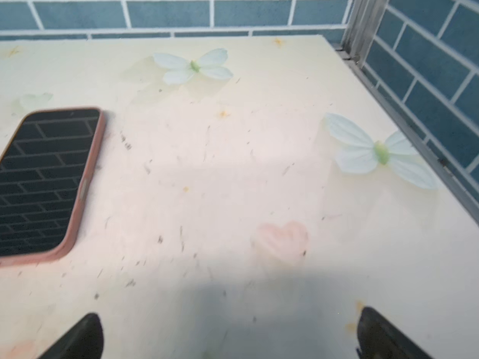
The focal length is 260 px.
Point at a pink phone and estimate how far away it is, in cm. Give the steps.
Position in the image: (31, 186)
Edge pixels: (0, 266), (90, 107)
Apparent size = √((90 - 0)² + (266 - 107)²) = 183 px
True size ≈ 15.1 cm
Depth = focal length × true size / apparent size = 260 × 15.1 / 183 = 21.5 cm
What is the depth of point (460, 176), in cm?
29.1
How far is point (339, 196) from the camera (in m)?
0.216
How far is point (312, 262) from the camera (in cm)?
17.9
